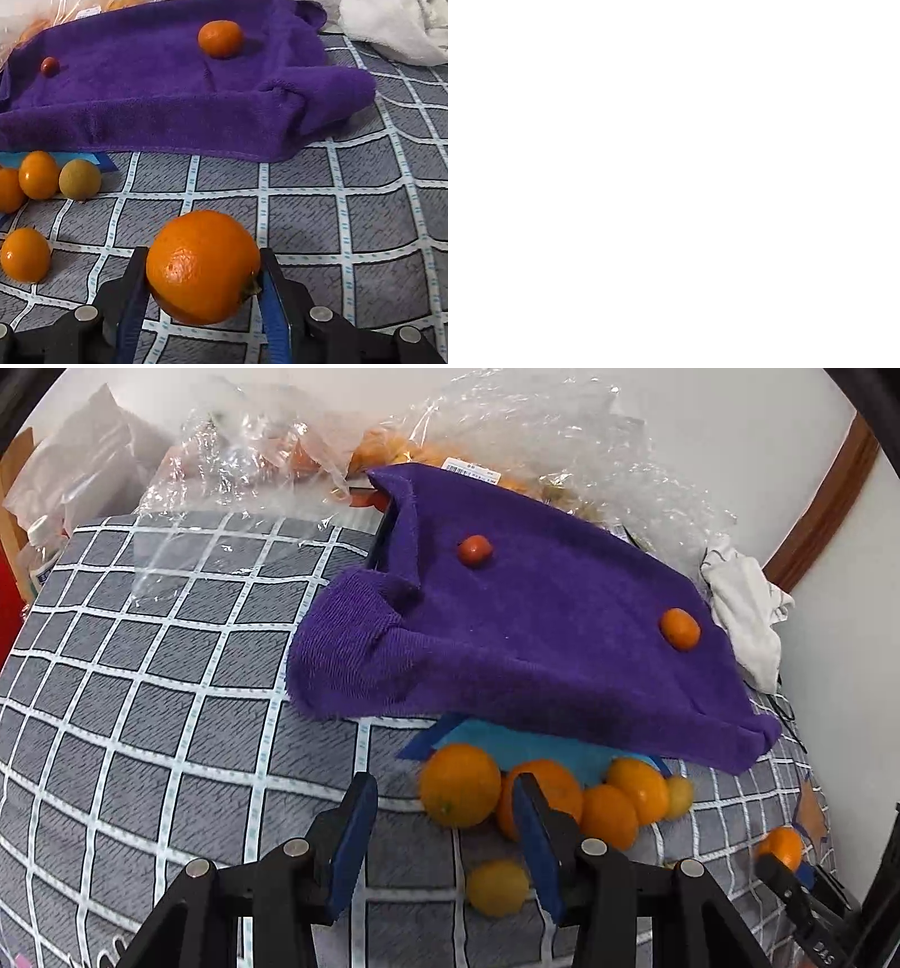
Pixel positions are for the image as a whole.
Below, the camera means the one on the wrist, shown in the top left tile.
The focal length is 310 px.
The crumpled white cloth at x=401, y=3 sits 19.4 centimeters from the camera.
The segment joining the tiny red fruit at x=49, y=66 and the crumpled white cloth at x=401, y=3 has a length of 36.5 centimeters.
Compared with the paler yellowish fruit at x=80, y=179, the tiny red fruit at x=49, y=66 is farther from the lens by 11.8 centimeters.
